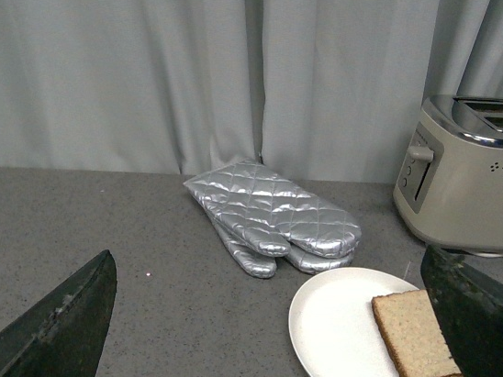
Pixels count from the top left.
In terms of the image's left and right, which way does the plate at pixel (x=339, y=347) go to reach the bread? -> right
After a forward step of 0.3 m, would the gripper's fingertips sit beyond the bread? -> Yep.
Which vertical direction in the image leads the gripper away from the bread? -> up
